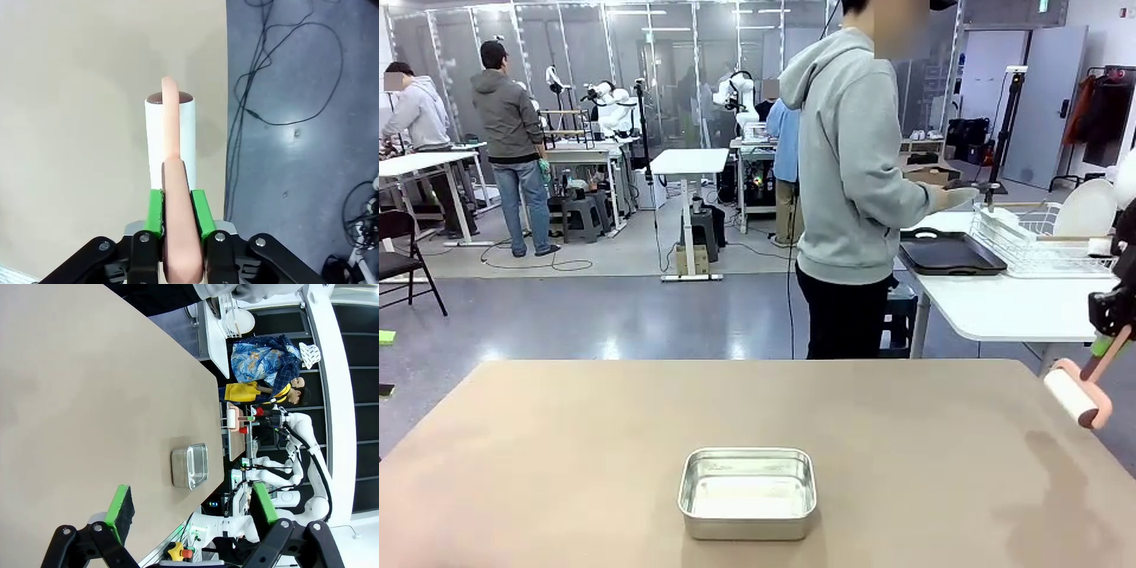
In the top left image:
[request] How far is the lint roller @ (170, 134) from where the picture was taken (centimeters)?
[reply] About 18 cm.
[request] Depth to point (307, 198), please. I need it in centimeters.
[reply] About 132 cm.
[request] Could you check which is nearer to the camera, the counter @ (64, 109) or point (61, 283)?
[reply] Point (61, 283).
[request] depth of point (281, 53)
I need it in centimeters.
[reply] About 112 cm.
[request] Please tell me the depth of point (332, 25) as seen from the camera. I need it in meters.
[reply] About 1.04 m.
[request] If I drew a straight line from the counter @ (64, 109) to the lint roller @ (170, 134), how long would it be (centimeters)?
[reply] About 23 cm.
